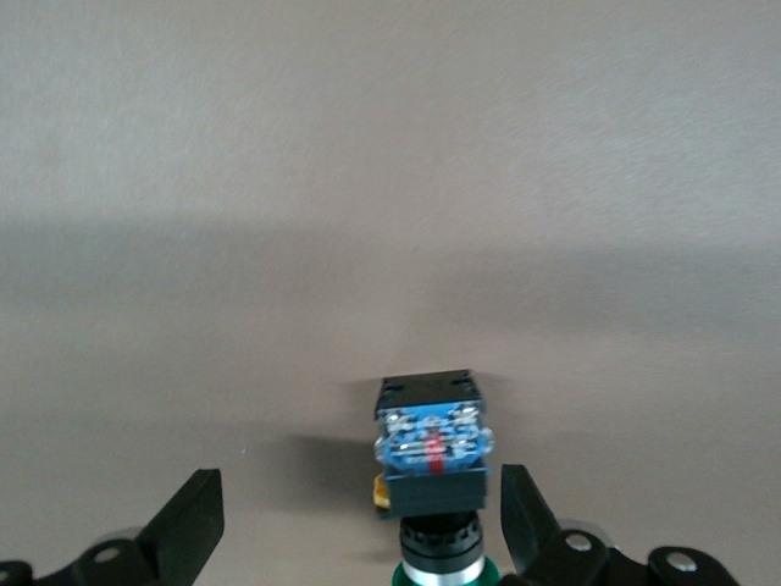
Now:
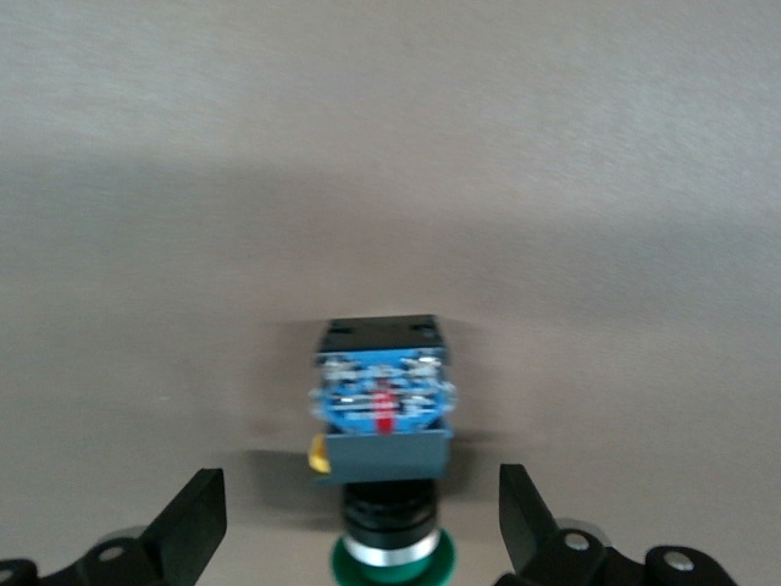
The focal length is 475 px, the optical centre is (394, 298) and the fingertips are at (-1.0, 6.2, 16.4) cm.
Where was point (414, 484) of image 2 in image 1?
[462, 516]
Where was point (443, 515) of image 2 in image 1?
[486, 541]
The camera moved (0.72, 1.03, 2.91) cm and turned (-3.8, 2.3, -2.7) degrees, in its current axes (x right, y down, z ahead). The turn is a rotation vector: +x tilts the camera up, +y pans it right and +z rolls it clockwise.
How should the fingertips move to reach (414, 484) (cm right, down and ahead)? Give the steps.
Same point in image 1: (462, 516)
Lens distortion: small
Corrected for the turn = (462, 516) rotated by (3.8, -2.3, 2.7) degrees = (432, 480)
Shift in x = 432 − 414 = 18 px
Pixels from centre = 432 − 394 = 38 px
Depth = (focal length × move right − pixels from centre × move ahead) ÷ shift = (475 × 0.72 − 38 × 2.91) ÷ 18 = (342 − 110.58) ÷ 18 = 231.42 ÷ 18 = 12.9 cm
Right of the camera = (x − centre x) × depth ÷ focal length = (414 − 394) × 12.9 ÷ 475 = 0.5 cm
Down from the camera = (y − centre y) × depth ÷ focal length = (484 − 298) × 12.9 ÷ 475 = 5.1 cm
Offset = (right, down, depth) − fingertips = (0.5, 5.1, 12.9) − (-1.0, 6.2, 16.4) = (1.5, -1.1, -3.5) cm
Between the fingers? maybe
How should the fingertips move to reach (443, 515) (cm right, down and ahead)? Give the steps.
Same point in image 1: (486, 541)
Lens distortion: small
Corrected for the turn = (486, 541) rotated by (3.8, -2.3, 2.7) degrees = (453, 505)
Shift in x = 453 − 443 = 10 px
Pixels from centre = 453 − 394 = 59 px
Depth = (focal length × move right − pixels from centre × move ahead) ÷ shift = (475 × 0.72 − 59 × 2.91) ÷ 10 = (342 − 171.69) ÷ 10 = 170.31 ÷ 10 = 17.0 cm
Right of the camera = (x − centre x) × depth ÷ focal length = (443 − 394) × 17.0 ÷ 475 = 1.8 cm
Down from the camera = (y − centre y) × depth ÷ focal length = (515 − 298) × 17.0 ÷ 475 = 7.8 cm
Offset = (right, down, depth) − fingertips = (1.8, 7.8, 17.0) − (-1.0, 6.2, 16.4) = (2.8, 1.6, 0.6) cm
Between the fingers? maybe
